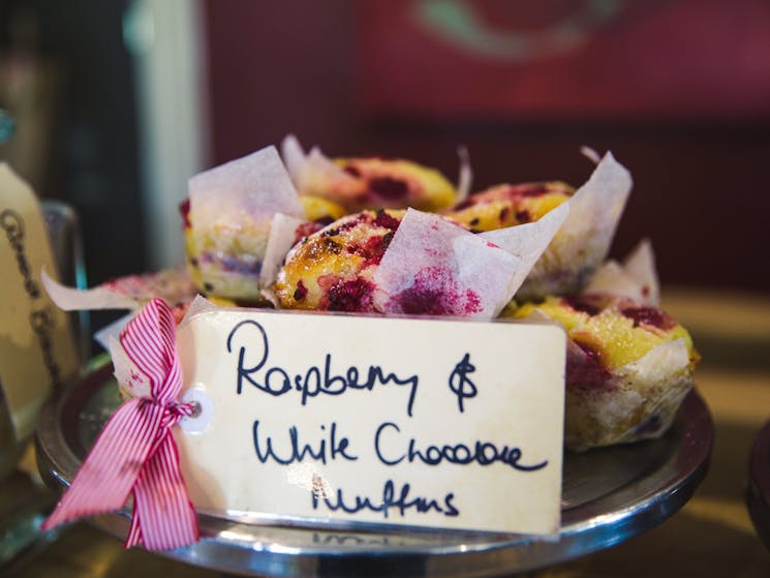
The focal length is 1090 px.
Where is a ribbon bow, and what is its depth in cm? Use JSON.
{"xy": [140, 448], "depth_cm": 38.0}
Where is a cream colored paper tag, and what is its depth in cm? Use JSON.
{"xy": [373, 421], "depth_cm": 38.1}
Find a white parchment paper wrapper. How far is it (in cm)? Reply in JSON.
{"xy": [238, 220], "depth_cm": 46.4}
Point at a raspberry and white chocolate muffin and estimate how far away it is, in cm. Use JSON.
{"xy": [618, 367], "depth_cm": 42.7}
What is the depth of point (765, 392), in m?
0.580
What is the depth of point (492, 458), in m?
0.377
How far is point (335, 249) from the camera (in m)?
0.416
